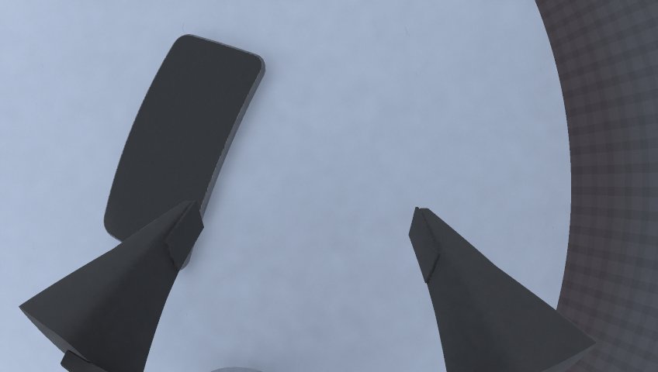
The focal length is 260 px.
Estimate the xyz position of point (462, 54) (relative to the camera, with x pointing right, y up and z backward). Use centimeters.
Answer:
(11.2, 11.1, -18.4)

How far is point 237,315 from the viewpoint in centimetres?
15.9

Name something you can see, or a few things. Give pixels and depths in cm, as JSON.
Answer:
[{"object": "phone", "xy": [181, 132], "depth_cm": 14.5}]

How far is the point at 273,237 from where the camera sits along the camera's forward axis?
163mm

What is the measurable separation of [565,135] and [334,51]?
0.868 ft

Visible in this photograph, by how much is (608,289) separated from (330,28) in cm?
51.1

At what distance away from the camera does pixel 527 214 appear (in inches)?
7.67

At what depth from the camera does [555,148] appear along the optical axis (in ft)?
0.66

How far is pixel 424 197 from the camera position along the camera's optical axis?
0.18 m

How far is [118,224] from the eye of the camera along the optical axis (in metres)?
0.14

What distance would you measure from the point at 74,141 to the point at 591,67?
25.50 inches

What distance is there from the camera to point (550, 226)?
20.2 centimetres

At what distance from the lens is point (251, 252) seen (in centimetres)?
16.1

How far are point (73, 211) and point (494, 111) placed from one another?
1.173 ft

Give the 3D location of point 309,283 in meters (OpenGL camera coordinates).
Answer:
(-0.013, -0.064, -0.166)

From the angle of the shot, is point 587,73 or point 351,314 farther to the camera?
point 587,73

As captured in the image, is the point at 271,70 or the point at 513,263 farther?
the point at 513,263

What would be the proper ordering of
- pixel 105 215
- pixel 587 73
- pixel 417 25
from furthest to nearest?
pixel 587 73, pixel 417 25, pixel 105 215
